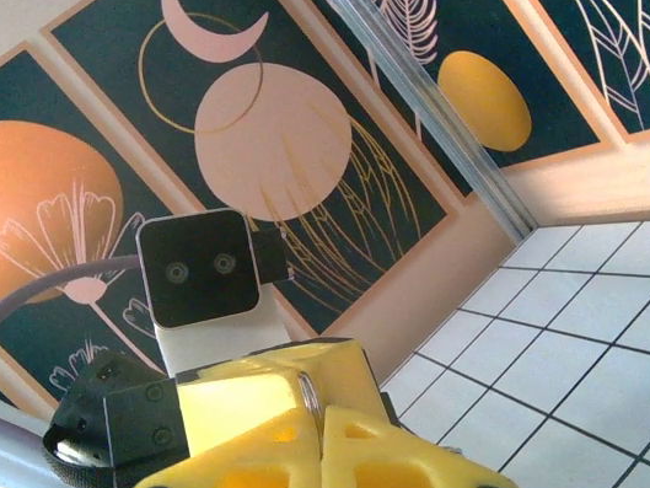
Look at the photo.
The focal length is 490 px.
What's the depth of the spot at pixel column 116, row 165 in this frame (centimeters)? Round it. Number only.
72
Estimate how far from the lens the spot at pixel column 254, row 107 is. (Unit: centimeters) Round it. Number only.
77
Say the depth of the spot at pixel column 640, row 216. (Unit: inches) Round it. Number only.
25
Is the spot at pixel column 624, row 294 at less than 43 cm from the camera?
No
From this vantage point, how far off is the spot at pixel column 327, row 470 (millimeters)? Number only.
66
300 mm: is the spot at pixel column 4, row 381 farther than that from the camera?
Yes
